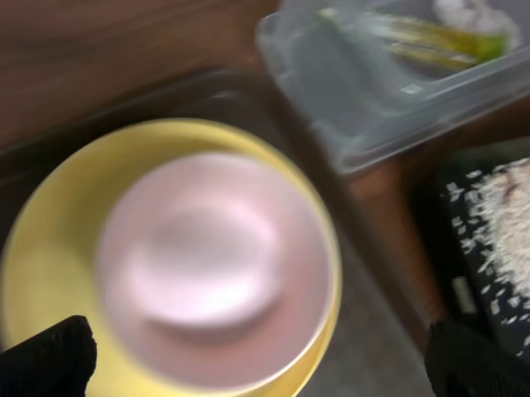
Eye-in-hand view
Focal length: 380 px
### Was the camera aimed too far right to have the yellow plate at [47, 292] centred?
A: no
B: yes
B

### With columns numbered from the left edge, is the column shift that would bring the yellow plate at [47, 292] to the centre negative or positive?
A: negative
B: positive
B

